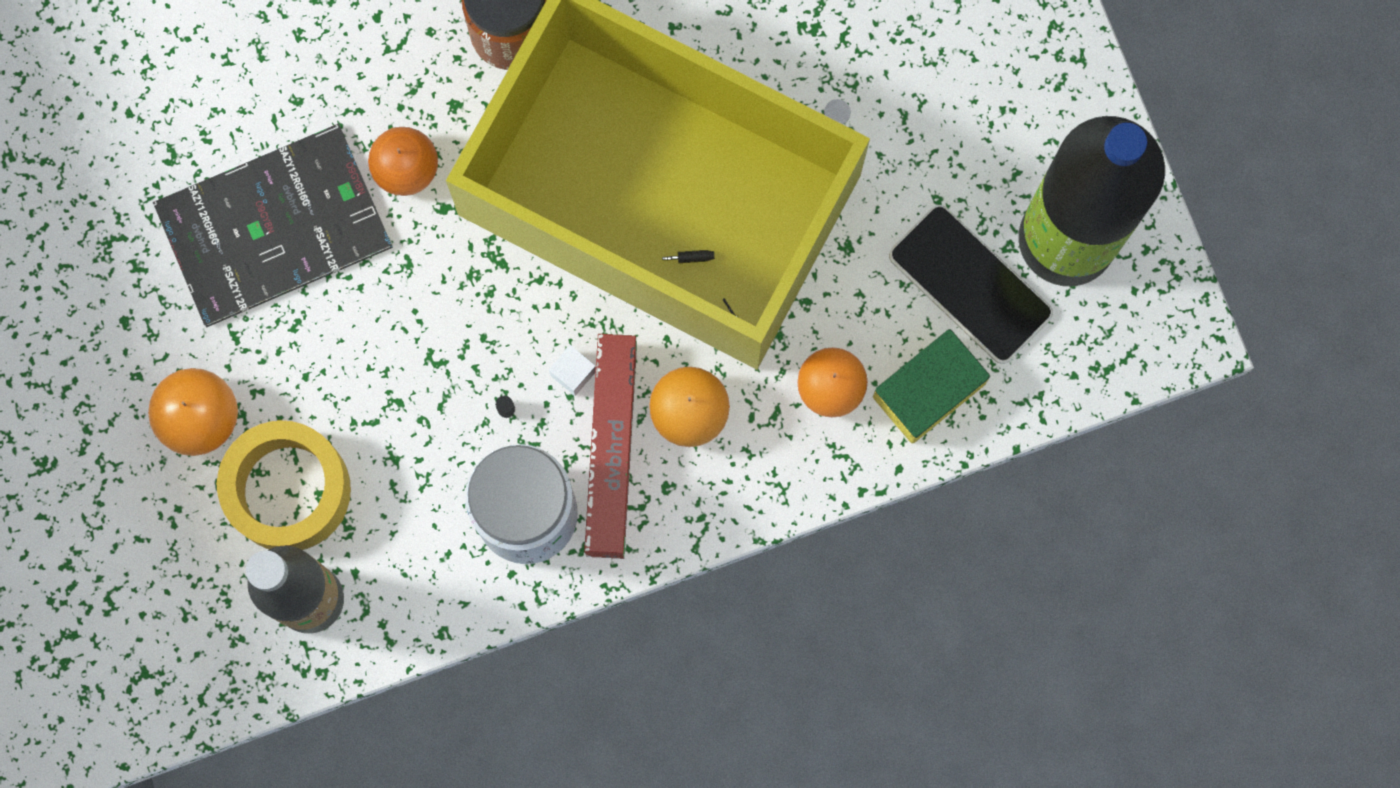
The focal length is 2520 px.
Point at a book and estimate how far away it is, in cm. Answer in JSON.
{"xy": [272, 225], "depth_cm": 222.7}
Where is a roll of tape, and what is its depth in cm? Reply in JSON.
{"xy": [267, 443], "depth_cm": 216.4}
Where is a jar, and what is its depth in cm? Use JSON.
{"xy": [522, 504], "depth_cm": 206.5}
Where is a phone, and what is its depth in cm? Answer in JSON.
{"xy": [970, 284], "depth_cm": 222.2}
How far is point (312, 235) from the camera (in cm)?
222.5
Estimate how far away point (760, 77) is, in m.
2.264
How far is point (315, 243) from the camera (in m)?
2.224
